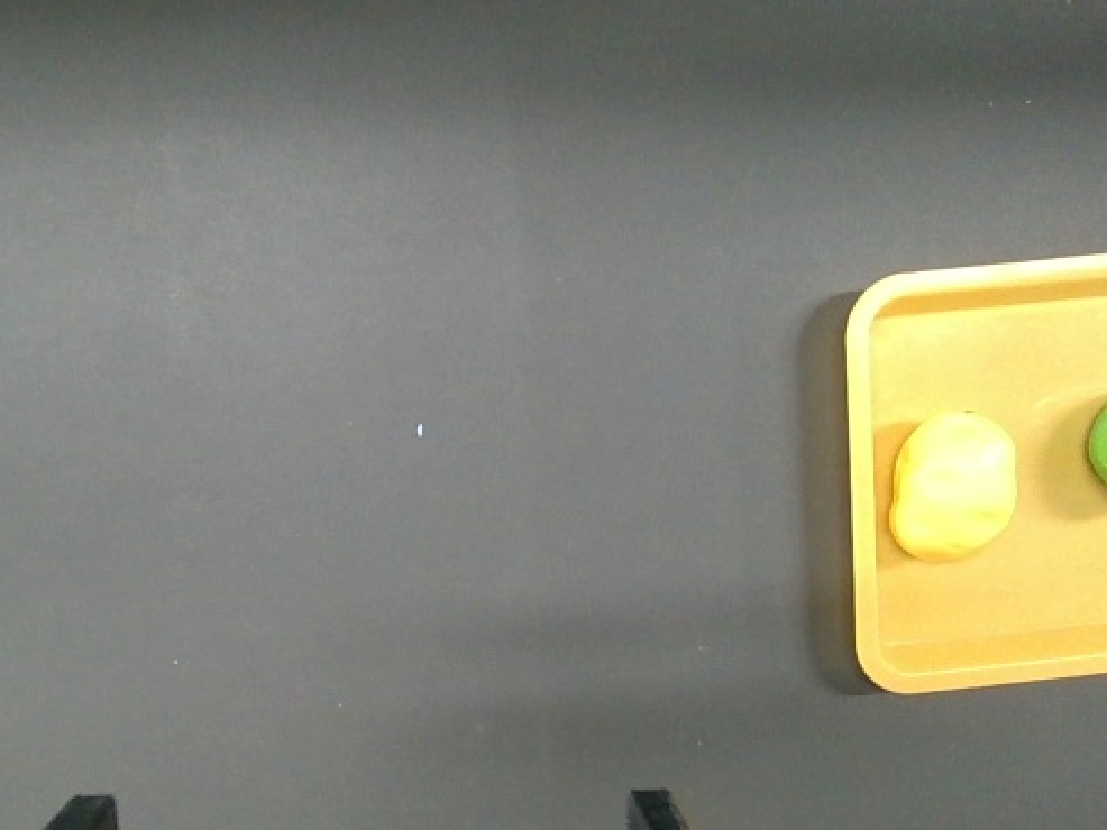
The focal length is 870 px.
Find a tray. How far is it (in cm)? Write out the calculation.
Position in the image: (1031, 344)
Edge pixels: (992, 265), (1006, 680)
Size in pixels = √((1006 − 992)² + (680 − 265)²) = 415 px
Actual size ≈ 26.0 cm
Distance = focal length × actual size / size in pixels = 870 × 26.0 / 415 = 54.5 cm
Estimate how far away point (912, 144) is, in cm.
53.4
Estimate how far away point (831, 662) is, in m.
0.576
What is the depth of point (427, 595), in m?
0.564
